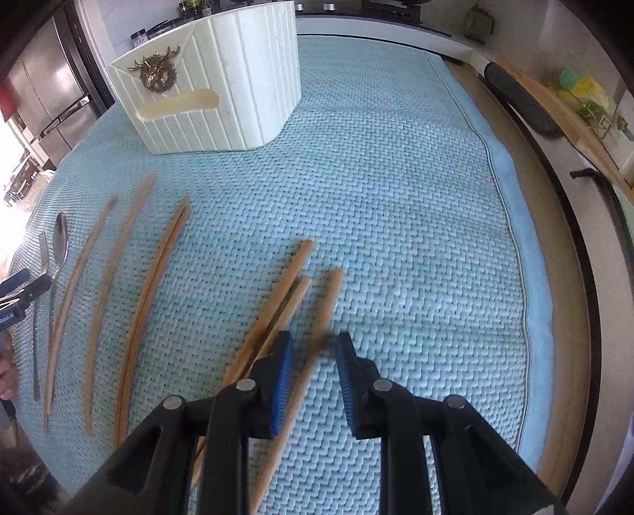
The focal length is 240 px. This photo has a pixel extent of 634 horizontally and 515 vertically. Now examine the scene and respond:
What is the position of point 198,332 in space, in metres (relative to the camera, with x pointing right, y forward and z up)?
(-0.067, 0.129, -0.034)

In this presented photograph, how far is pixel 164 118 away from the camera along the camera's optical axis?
0.15 m

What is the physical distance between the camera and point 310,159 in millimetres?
177

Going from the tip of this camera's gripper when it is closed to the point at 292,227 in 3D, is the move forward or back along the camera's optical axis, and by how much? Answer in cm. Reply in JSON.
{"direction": "forward", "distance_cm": 2.4}

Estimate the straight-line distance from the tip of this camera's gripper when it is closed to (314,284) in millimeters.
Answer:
32

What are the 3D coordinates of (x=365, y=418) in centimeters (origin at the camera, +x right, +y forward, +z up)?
(1.6, 6.2, -4.3)

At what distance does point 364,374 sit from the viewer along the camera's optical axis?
3.24 inches

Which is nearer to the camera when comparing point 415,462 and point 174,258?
point 415,462

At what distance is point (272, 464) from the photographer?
99mm

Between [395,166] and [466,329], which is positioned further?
[395,166]

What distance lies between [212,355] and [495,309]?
0.586ft

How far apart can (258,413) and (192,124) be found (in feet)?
0.69

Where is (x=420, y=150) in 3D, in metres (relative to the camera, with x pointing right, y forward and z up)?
(0.096, 0.183, 0.111)

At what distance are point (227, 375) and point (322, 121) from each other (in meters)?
0.22

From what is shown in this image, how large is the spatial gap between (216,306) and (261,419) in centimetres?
8.7

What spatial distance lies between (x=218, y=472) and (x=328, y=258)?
123 millimetres

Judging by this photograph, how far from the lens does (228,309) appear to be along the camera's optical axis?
134mm

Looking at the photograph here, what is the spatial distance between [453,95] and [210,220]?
0.37 metres

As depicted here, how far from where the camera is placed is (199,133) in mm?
168

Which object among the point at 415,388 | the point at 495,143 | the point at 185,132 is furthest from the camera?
the point at 495,143

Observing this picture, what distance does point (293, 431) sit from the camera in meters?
0.11

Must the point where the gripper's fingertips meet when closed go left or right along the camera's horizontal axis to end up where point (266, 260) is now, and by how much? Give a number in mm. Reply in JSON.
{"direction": "left", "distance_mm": 29}

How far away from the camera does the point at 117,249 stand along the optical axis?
6.07 inches

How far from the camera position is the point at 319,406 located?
4.42 inches

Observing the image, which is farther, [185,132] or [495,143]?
[495,143]

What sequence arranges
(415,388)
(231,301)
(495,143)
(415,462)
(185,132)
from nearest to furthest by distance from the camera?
(415,462) → (415,388) → (231,301) → (185,132) → (495,143)

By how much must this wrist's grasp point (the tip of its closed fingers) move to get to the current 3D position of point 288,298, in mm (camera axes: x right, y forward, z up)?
(-15, 6, 23)
